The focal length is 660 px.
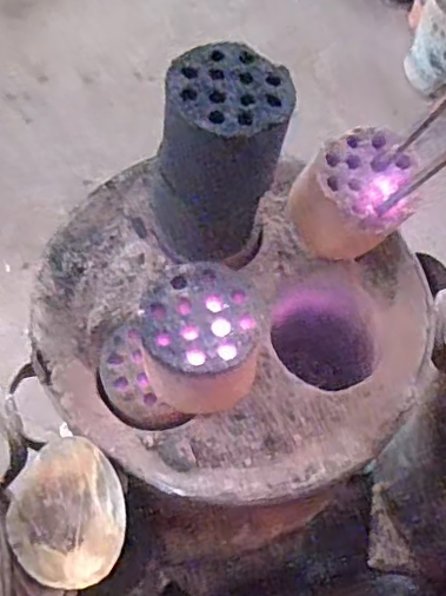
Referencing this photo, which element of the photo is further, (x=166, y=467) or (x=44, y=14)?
(x=44, y=14)

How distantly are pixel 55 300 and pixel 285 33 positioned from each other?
5.417ft

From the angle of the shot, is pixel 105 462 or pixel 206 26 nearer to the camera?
pixel 105 462

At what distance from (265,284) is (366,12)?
1763 mm

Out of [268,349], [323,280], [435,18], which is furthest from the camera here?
[435,18]

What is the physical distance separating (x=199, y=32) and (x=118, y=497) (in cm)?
177.7

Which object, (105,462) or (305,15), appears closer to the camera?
(105,462)

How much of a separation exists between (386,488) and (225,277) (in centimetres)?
61.0

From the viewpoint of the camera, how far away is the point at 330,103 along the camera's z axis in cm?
189.7

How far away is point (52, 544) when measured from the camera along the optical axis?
0.537 m

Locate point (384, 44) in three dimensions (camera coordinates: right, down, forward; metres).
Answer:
(0.481, -0.756, 2.055)

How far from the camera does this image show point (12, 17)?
2061mm

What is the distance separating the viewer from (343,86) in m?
1.938

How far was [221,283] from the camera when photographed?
0.549 m

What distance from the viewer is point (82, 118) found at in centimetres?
187.8

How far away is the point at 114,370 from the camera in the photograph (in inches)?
23.54

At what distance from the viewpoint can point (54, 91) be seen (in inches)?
75.59

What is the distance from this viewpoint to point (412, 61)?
1.984 meters

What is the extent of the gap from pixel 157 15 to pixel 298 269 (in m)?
1.672

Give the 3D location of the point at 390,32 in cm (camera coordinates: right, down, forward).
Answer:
(50.9, -80.7, 210.0)

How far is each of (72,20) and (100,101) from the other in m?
0.355

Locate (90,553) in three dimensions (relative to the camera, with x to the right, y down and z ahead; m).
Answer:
(-0.108, 0.207, 0.524)

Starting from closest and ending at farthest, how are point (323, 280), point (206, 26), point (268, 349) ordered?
point (268, 349)
point (323, 280)
point (206, 26)
